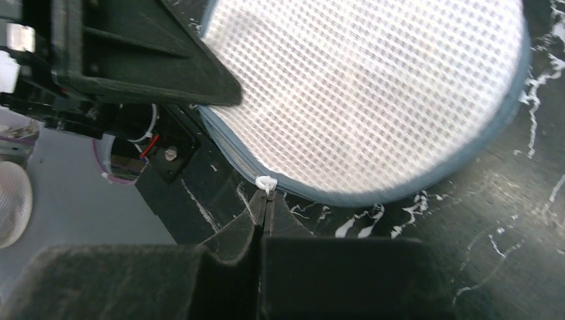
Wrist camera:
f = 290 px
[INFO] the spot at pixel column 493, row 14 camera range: 5 inches
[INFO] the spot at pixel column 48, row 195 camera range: 20 inches
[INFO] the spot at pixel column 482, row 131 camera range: 4 inches
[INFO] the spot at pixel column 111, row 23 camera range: 5 inches
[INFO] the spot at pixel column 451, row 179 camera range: 9 inches
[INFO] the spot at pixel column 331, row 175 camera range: 5 inches
